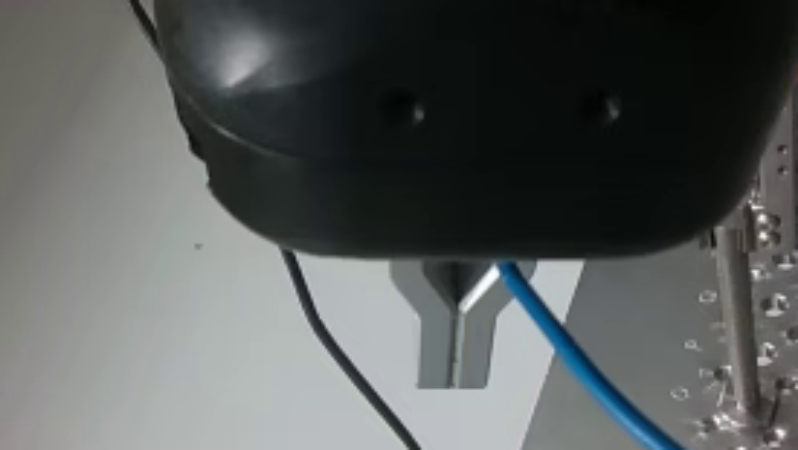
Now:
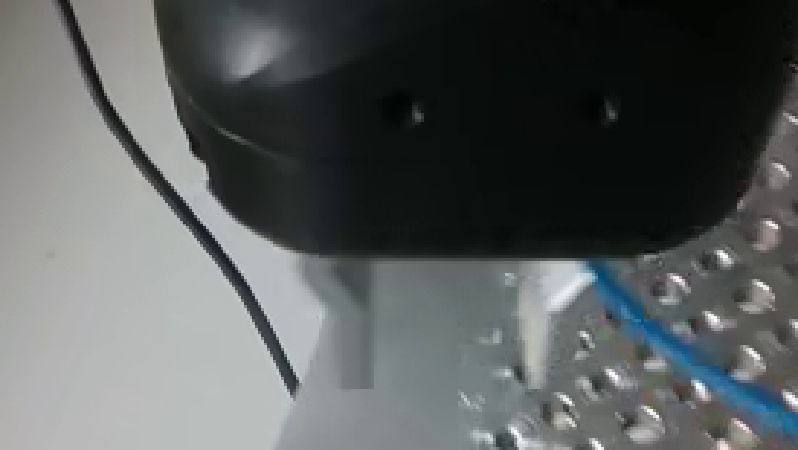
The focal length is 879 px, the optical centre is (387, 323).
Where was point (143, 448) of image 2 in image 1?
[287, 435]
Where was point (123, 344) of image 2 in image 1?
[267, 334]
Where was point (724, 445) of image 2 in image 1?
out of view
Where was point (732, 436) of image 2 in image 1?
out of view
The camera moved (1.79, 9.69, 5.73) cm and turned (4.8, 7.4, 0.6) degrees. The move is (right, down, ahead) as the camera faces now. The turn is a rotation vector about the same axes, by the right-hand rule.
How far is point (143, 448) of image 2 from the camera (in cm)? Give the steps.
Match in image 1: (287, 435)
Lens distortion: small
Without the rotation = (287, 435) rotated by (-4.8, -7.4, -0.6) degrees = (169, 516)
Shift in y = 516 - 448 = 68 px
Pixels from centre = 516 - 323 = 193 px
Depth = (focal length * move down - pixels from centre * move ahead) / shift = (879 * 9.69 - 193 * 5.73) / 68 = (8517.51 - 1105.89) / 68 = 7411.62 / 68 = 109.0 cm
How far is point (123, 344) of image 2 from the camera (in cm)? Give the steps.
Match in image 1: (267, 334)
Lens distortion: small
Without the rotation = (267, 334) rotated by (-4.8, -7.4, -0.6) degrees = (148, 411)
Shift in y = 411 - 344 = 67 px
Pixels from centre = 411 - 323 = 88 px
Depth = (focal length * move down - pixels from centre * move ahead) / shift = (879 * 9.69 - 88 * 5.73) / 67 = (8517.51 - 504.24) / 67 = 8013.27 / 67 = 119.6 cm
